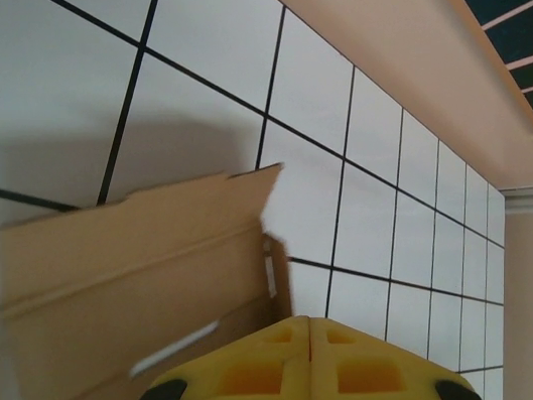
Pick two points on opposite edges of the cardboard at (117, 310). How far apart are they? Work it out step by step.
Actual size: about 16.0 cm
Endpoints: (7, 334), (287, 275)
Size in pixels = sqrt((287 - 7)^2 + (334 - 275)^2) = 286 px
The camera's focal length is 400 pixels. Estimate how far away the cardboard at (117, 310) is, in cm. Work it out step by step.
Distance = focal length * actual size / size in pixels = 400 * 16.0 / 286 = 22.4 cm
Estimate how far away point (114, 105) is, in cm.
21.5
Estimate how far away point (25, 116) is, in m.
0.184
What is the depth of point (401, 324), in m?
0.425
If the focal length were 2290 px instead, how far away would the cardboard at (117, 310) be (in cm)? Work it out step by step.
Distance = focal length * actual size / size in pixels = 2290 * 16.0 / 286 = 128.1 cm
